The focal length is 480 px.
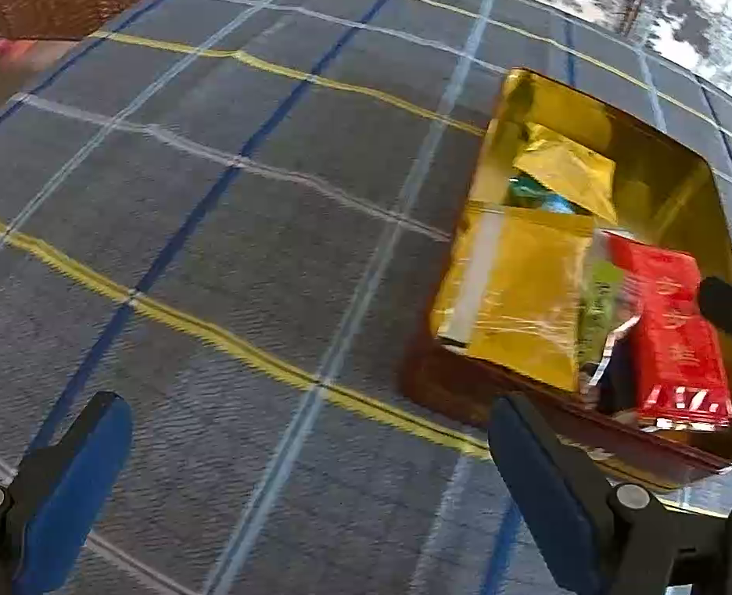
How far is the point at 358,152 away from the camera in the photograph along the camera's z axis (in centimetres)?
29.9

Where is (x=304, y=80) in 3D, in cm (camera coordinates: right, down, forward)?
(-4.4, -16.4, 33.6)

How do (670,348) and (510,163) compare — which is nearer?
(670,348)

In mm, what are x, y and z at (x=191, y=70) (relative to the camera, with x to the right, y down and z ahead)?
(-134, -177, 329)

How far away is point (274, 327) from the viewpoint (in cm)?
22.6

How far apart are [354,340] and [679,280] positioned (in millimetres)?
173

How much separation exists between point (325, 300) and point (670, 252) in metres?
0.189

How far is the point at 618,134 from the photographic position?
1.012 feet

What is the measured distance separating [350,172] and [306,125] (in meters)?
0.052

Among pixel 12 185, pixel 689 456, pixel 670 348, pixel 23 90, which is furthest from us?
pixel 23 90

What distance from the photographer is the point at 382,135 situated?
311 millimetres

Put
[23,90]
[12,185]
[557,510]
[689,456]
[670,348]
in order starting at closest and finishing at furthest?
1. [557,510]
2. [689,456]
3. [670,348]
4. [12,185]
5. [23,90]

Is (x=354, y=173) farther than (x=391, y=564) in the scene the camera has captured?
Yes

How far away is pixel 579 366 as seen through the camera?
193 mm

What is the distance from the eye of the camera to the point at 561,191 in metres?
0.265

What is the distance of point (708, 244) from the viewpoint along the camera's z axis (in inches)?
10.55

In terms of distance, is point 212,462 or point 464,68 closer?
point 212,462

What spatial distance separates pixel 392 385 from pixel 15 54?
6.578 feet

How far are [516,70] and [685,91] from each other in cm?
34.9

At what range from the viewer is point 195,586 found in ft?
0.507

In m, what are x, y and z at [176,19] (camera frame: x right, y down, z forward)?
(-0.174, -0.262, 0.373)

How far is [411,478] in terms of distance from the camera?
0.198m

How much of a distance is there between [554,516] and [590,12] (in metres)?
1.119
